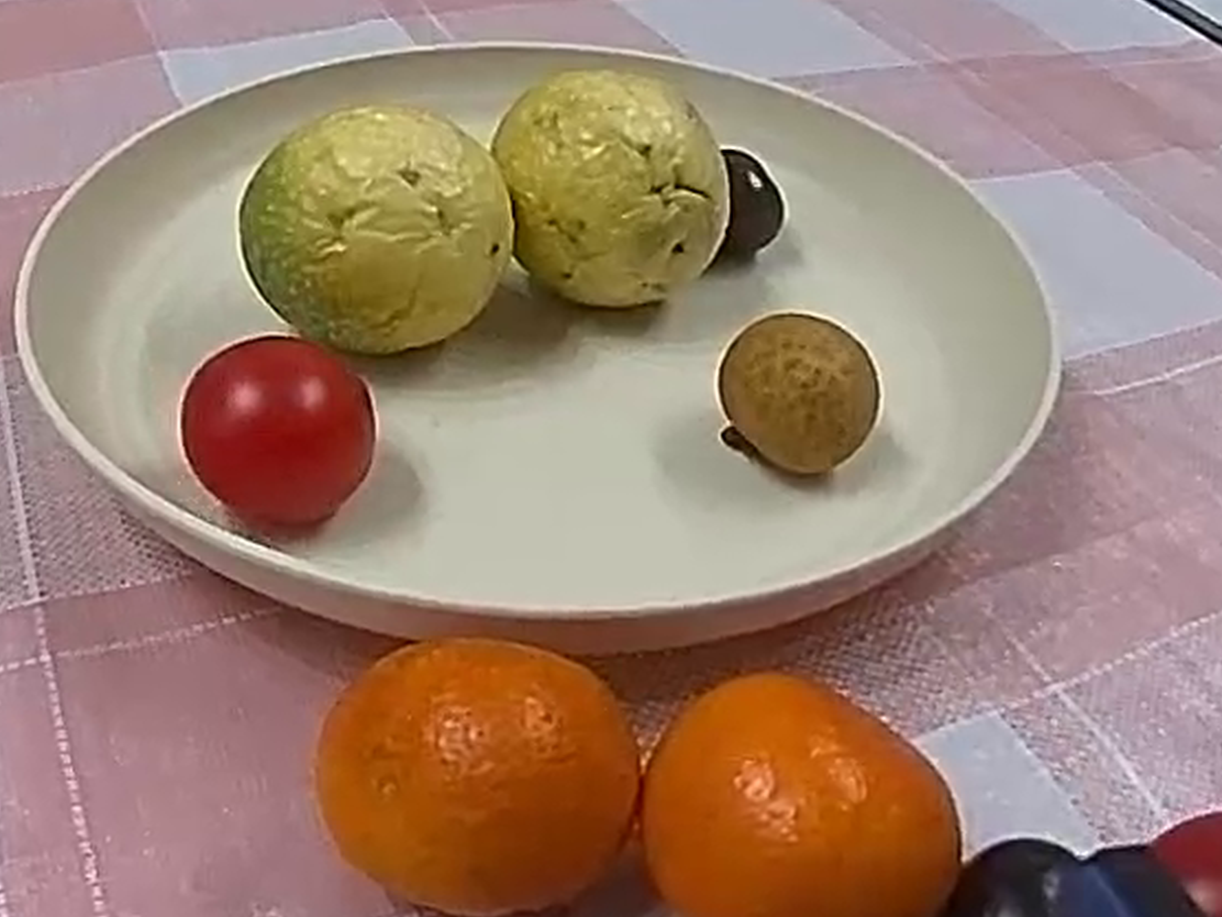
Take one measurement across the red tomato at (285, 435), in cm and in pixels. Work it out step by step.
Real size ≈ 3.1 cm
Opposite edges: (209, 359), (348, 497)
Size in pixels = √((348 − 209)² + (497 − 359)²) = 196 px
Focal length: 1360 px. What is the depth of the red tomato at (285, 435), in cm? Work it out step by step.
Distance from the camera = focal length × real size / size in pixels = 1360 × 3.1 / 196 = 21.5 cm
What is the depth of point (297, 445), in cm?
21.0
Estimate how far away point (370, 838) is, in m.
0.154
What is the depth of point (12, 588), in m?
0.215
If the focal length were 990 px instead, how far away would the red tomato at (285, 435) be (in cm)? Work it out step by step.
Distance from the camera = focal length × real size / size in pixels = 990 × 3.1 / 196 = 15.7 cm
